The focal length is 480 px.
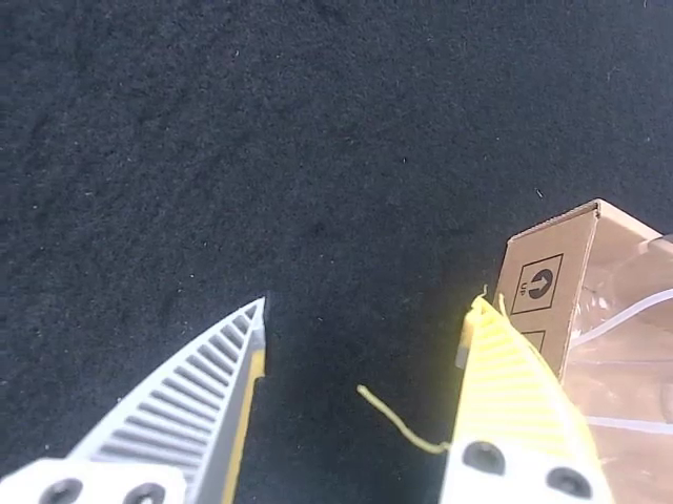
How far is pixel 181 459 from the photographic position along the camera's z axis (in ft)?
0.268

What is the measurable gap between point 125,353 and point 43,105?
9.4 cm

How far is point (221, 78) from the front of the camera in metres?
0.197

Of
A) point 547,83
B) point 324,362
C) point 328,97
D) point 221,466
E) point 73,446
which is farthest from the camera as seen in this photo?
point 547,83

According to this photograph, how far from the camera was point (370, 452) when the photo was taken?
0.576ft

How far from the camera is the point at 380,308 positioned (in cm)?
19.1

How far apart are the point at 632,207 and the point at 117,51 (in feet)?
0.825

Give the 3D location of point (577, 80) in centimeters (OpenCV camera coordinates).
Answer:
(13.7, -8.9, 25.9)

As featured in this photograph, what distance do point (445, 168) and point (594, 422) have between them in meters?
0.120

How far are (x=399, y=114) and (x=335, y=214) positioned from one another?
0.060 m

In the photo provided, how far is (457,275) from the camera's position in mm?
205

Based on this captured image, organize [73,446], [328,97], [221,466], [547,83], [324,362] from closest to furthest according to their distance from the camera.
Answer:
1. [221,466]
2. [73,446]
3. [324,362]
4. [328,97]
5. [547,83]

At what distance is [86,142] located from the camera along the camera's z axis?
0.175m

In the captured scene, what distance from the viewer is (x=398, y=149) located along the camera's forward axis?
0.700 ft

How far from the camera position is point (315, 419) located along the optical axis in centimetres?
17.3

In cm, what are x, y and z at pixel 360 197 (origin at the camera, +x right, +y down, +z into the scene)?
(1.5, -2.0, 20.1)

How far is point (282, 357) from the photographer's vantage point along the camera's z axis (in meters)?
0.175

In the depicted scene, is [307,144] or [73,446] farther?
[307,144]

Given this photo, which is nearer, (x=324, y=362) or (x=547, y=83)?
(x=324, y=362)

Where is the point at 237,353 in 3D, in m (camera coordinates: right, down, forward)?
(-0.020, 0.025, 0.111)

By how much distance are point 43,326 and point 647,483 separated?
230 millimetres

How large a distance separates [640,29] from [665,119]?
0.062m

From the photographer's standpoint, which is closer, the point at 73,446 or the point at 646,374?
the point at 73,446
